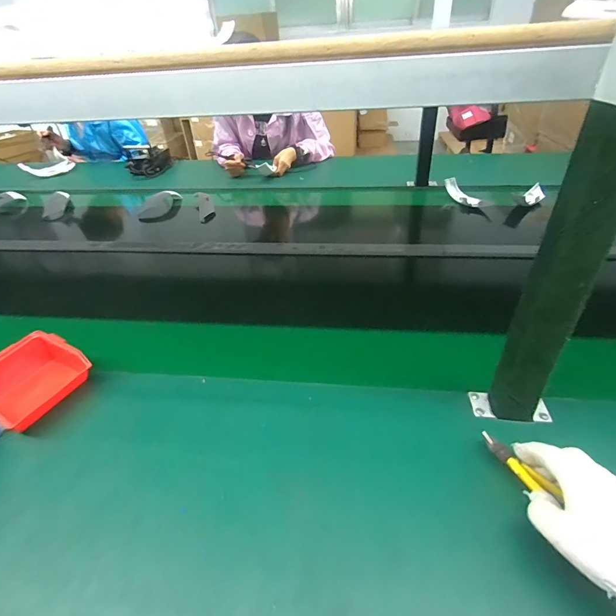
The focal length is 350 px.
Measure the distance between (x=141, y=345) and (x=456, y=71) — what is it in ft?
2.099

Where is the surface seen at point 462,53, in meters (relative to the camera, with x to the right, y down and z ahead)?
(0.129, -0.213, 0.264)

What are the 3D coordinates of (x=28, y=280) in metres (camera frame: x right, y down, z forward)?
(-1.410, -0.158, 1.778)

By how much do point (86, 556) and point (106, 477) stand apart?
8.4 centimetres

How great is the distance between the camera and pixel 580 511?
0.345 m

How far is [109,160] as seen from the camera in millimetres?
1784

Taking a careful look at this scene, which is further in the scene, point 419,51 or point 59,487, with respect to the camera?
point 59,487

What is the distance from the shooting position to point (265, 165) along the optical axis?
1333 millimetres

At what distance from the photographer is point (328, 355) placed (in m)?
0.688

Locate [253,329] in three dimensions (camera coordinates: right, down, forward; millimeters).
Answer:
(-109, 35, 714)

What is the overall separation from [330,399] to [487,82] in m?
0.436

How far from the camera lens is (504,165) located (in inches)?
55.97

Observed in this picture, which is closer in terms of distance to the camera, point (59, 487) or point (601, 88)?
point (601, 88)

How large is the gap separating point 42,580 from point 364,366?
495mm

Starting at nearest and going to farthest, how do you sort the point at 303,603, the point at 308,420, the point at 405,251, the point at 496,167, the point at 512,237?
the point at 303,603 < the point at 308,420 < the point at 405,251 < the point at 512,237 < the point at 496,167

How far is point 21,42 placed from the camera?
0.943 meters

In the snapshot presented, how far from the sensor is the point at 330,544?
0.412 meters

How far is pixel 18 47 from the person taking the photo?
0.922 meters

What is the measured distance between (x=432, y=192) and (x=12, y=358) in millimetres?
1180

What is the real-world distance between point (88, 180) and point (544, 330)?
185.6cm

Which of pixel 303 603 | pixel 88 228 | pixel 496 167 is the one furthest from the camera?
pixel 88 228

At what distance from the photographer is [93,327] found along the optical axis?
2.302 ft

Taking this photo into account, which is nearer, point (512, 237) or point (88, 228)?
point (512, 237)
